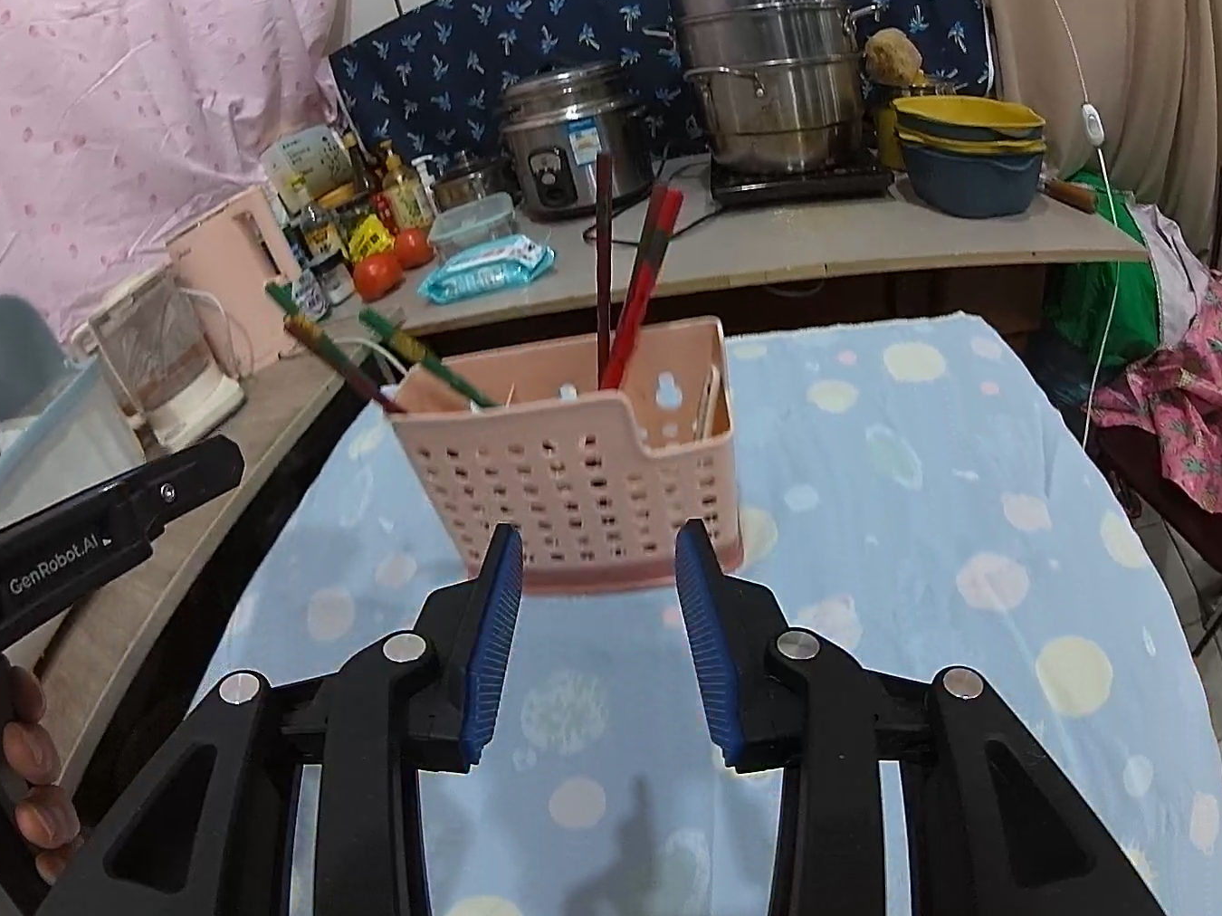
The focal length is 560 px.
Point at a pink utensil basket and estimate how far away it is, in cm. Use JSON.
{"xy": [596, 478], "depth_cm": 29.3}
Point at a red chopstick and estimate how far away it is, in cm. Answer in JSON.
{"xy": [647, 269], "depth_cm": 27.2}
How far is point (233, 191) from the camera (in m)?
0.86
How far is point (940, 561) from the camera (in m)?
0.29
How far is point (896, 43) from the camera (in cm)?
67.7
